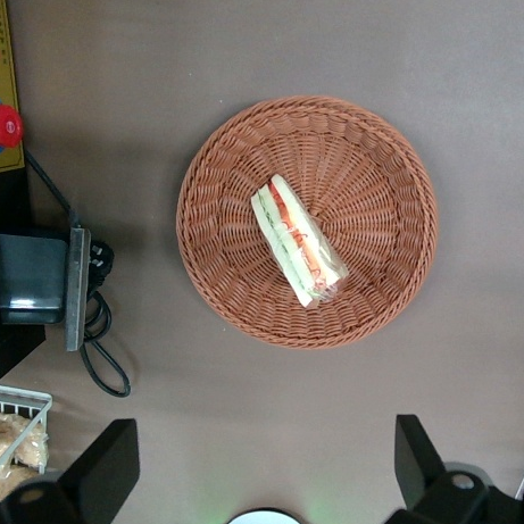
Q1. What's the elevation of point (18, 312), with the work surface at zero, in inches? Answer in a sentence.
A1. It's 2.9 inches up.

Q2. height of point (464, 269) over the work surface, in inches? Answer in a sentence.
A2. It's 0.0 inches up.

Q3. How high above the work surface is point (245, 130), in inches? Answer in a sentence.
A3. It's 1.8 inches up.

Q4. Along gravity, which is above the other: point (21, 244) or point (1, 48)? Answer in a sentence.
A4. It's point (21, 244).

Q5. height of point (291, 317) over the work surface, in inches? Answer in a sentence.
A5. It's 1.0 inches up.

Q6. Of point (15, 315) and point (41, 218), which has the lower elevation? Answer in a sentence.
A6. It's point (41, 218).

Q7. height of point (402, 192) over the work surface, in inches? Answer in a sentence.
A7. Its height is 0.9 inches.

